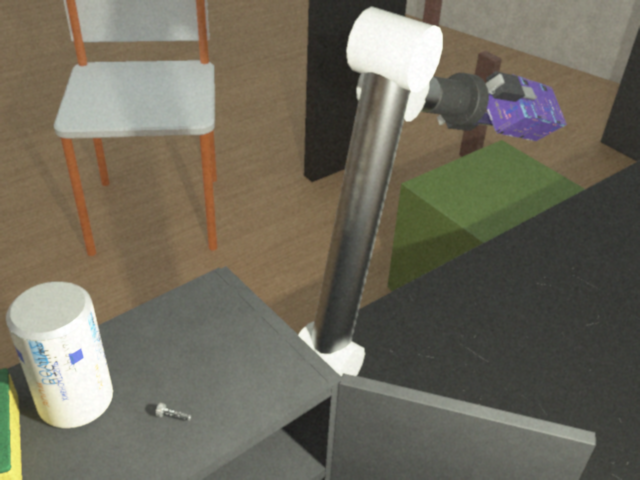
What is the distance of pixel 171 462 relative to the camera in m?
0.603

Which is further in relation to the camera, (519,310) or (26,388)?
(519,310)

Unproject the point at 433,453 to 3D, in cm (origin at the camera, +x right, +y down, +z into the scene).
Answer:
(11.3, 21.3, 70.4)

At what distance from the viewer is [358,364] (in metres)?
0.936

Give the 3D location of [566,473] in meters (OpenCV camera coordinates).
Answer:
(0.233, 0.221, 0.669)

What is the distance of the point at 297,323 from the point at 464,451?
136.0cm

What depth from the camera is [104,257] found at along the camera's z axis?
222.0 cm

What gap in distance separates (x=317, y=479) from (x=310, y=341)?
0.197 metres

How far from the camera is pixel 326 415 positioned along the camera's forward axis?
708mm

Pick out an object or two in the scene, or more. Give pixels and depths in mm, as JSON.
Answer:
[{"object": "box", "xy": [527, 113], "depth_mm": 1103}]

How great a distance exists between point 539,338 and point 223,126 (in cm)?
197.2

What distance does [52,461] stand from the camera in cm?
60.0

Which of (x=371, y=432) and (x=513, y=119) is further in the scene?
(x=513, y=119)

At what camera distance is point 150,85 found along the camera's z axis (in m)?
2.138

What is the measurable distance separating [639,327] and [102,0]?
5.692ft

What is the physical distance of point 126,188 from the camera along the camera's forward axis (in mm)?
2505

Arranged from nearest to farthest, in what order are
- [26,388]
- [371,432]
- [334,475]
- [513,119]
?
[26,388] → [371,432] → [334,475] → [513,119]

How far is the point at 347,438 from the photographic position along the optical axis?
72.7cm
